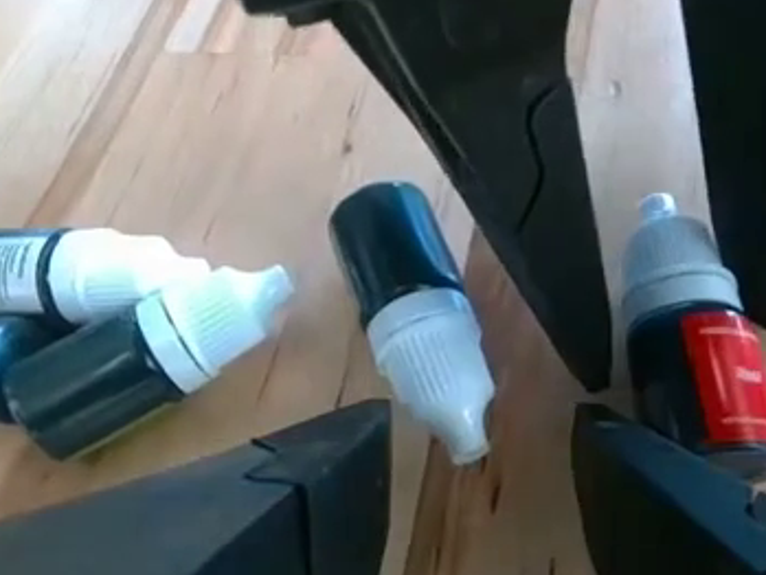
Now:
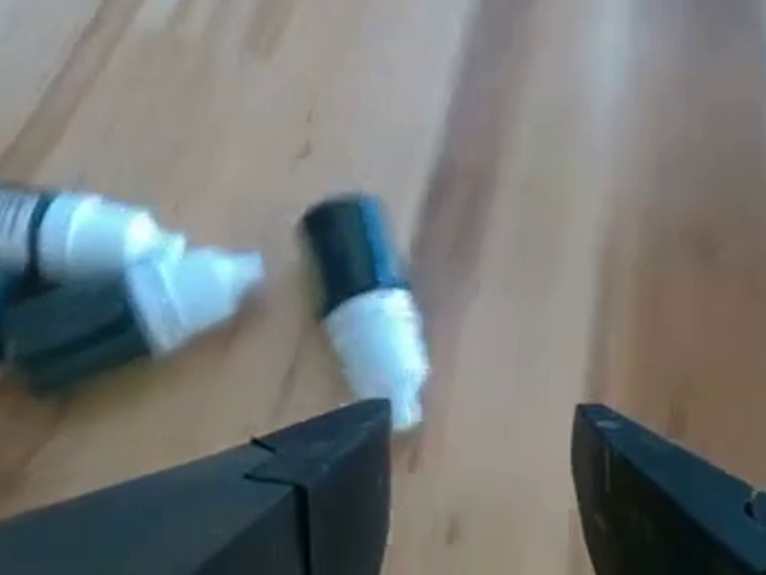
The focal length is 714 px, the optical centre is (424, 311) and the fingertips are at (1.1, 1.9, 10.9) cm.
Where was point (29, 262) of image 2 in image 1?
[44, 308]
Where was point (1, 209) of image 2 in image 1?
[8, 256]
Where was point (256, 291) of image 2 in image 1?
[289, 311]
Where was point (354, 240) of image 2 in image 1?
[378, 235]
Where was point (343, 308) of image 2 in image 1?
[381, 317]
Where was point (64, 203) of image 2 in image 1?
[74, 239]
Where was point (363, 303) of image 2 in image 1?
[402, 309]
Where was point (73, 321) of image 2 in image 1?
[77, 370]
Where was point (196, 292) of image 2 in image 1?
[213, 321]
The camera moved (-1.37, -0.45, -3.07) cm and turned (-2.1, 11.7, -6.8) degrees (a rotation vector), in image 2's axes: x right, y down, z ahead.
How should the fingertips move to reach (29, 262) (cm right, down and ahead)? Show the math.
In image 1: (44, 308)
Lens distortion: small
Without the rotation = (44, 308) rotated by (2.1, -11.7, 6.8) degrees = (-165, 218)
Disparity in x = -165 - 29 = -194 px
Pixels from centre = -165 - 424 = -589 px
Depth = (focal length × move right - pixels from centre × move ahead) / disparity = (714 × (-1.37) - (-589) × (-3.07)) / (-194) = (-978.18 - 1808.23) / (-194) = -2786.41 / (-194) = 14.4 cm
Right of the camera = (x - centre x) × depth / focal length = (29 - 424) × 14.4 / 714 = -8.0 cm
Down from the camera = (y - centre y) × depth / focal length = (262 - 311) × 14.4 / 714 = -1.0 cm
From the fingertips = (right, down, depth) - fingertips = (-8.0, -1.0, 14.4) - (1.1, 1.9, 10.9) = (-9.1, -2.9, 3.5) cm
Between the fingers? no
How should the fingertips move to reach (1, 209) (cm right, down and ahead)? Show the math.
In image 1: (8, 256)
Lens distortion: small
Without the rotation = (8, 256) rotated by (2.1, -11.7, 6.8) degrees = (-206, 152)
Disparity in x = -206 - 1 = -207 px
Pixels from centre = -206 - 424 = -630 px
Depth = (focal length × move right - pixels from centre × move ahead) / disparity = (714 × (-1.37) - (-630) × (-3.07)) / (-207) = (-978.18 - 1934.1) / (-207) = -2912.28 / (-207) = 14.1 cm
Right of the camera = (x - centre x) × depth / focal length = (1 - 424) × 14.1 / 714 = -8.4 cm
Down from the camera = (y - centre y) × depth / focal length = (209 - 311) × 14.1 / 714 = -2.0 cm
From the fingertips = (right, down, depth) - fingertips = (-8.4, -2.0, 14.1) - (1.1, 1.9, 10.9) = (-9.5, -3.9, 3.2) cm
Between the fingers? no
